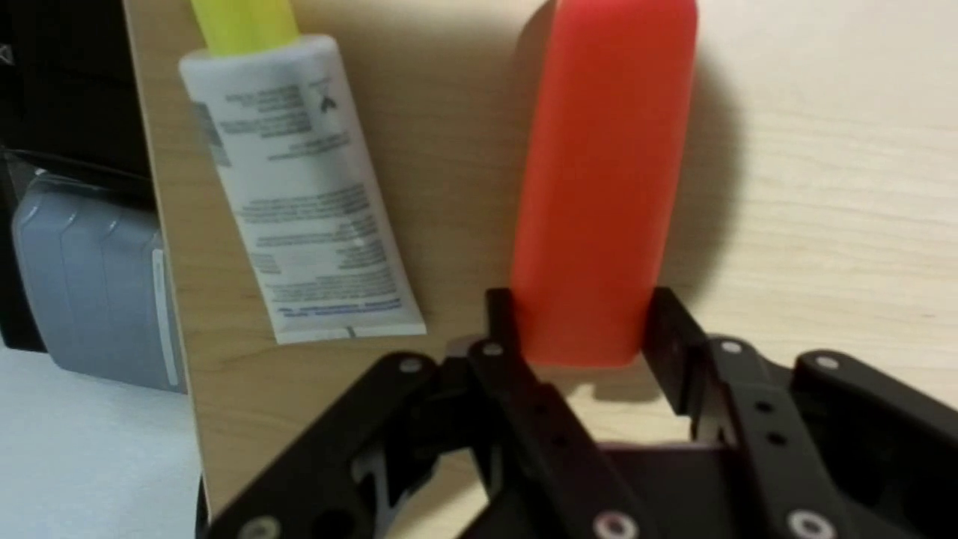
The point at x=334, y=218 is 1.9 cm above the table.
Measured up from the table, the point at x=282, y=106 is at 2.6 cm.
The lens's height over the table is 16.3 cm.
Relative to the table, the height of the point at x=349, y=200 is 1.8 cm.
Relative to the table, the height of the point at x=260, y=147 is 2.5 cm.
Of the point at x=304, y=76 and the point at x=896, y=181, the point at x=896, y=181 is lower.
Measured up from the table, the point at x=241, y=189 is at 2.1 cm.
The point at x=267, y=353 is 0.0 cm above the table.
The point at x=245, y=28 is 2.4 cm above the table.
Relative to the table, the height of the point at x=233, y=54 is 2.5 cm.
